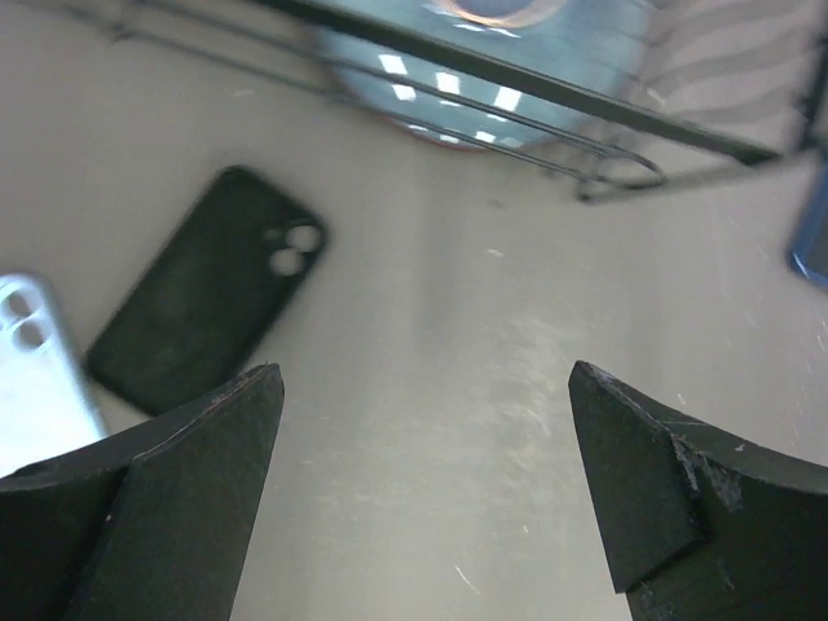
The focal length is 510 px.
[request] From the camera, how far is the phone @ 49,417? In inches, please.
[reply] 11.1 inches
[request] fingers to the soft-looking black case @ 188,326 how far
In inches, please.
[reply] 7.9 inches
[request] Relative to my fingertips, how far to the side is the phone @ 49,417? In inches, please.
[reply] 8.3 inches to the left
